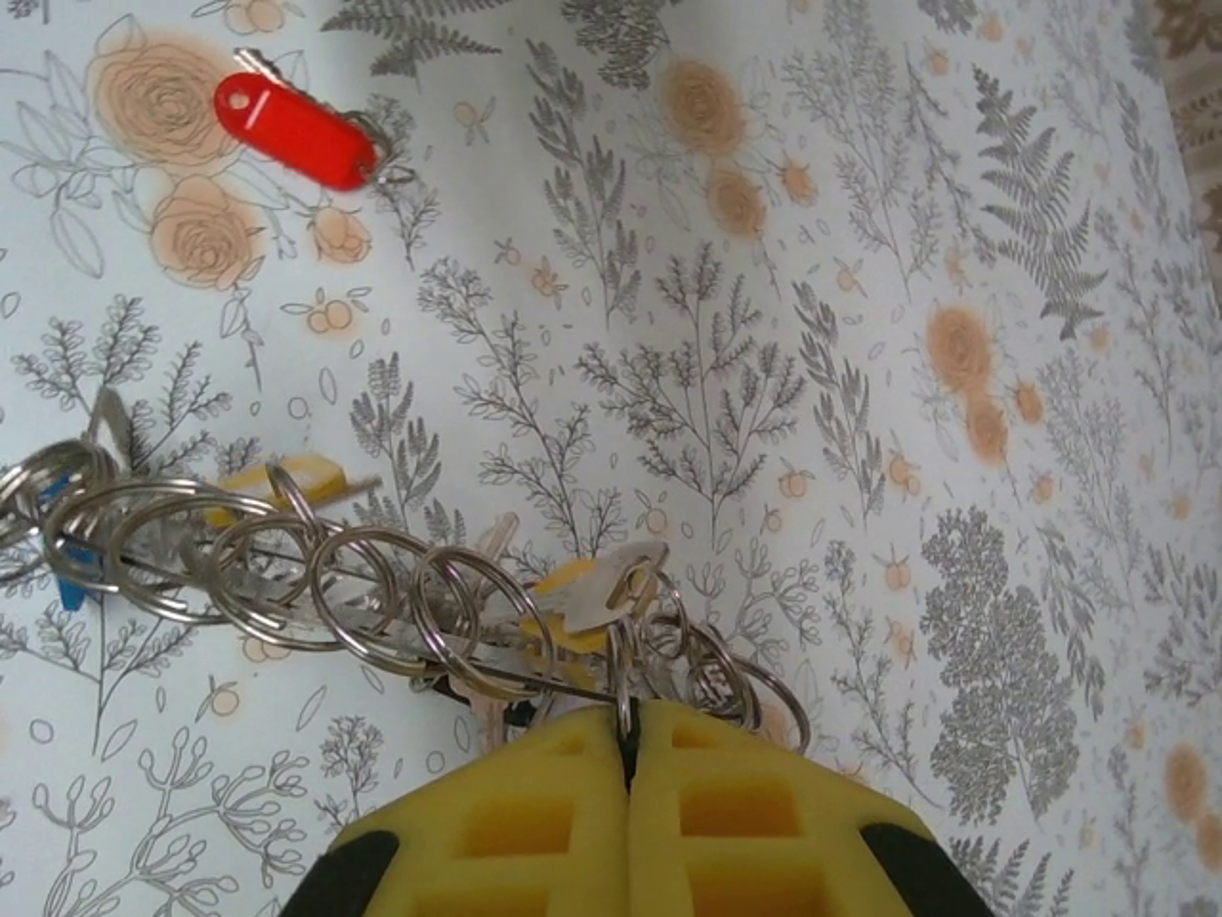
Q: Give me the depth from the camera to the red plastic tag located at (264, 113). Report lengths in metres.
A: 0.224 m
